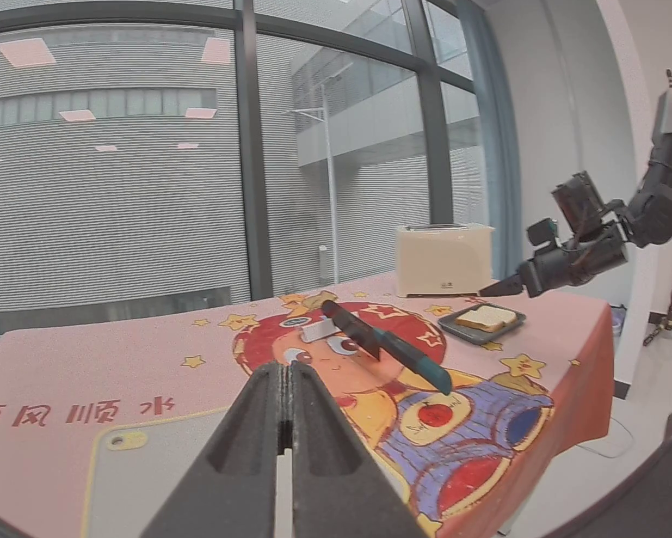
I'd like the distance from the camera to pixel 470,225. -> The estimated depth of pixel 470,225 from the camera is 0.7m.
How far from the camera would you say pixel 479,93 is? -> Pixel 479,93 is at a depth of 2.1m.
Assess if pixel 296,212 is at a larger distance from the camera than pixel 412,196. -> nope
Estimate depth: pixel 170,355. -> The distance from the camera to pixel 170,355 is 0.4m.
